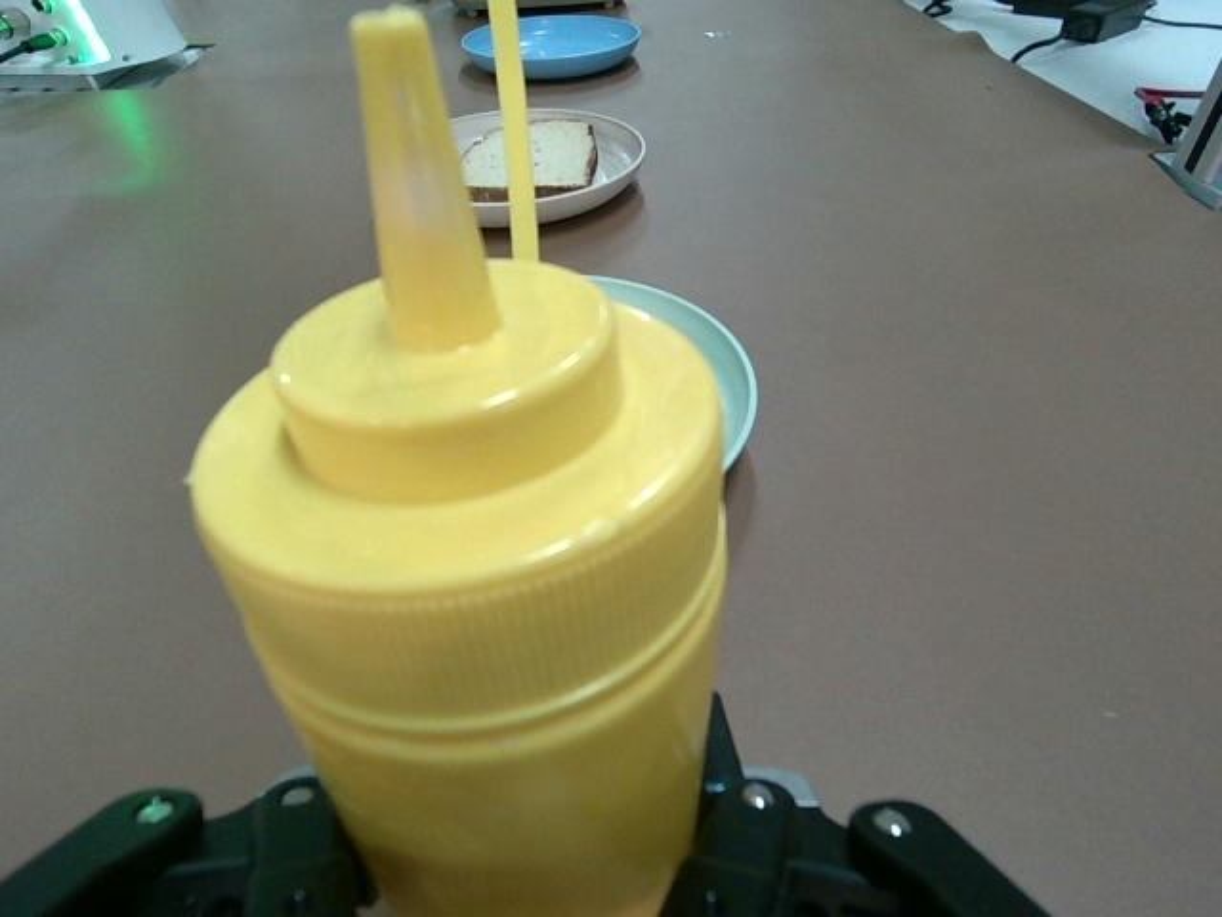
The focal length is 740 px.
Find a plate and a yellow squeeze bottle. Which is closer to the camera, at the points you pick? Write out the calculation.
Plate: at (621, 148), depth ≈ 57.8 cm
Yellow squeeze bottle: at (461, 524), depth ≈ 6.6 cm
Depths: 6.6 < 57.8
Closer to the camera: yellow squeeze bottle
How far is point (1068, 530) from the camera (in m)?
0.288
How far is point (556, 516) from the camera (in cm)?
6.7
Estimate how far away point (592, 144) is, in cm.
57.6
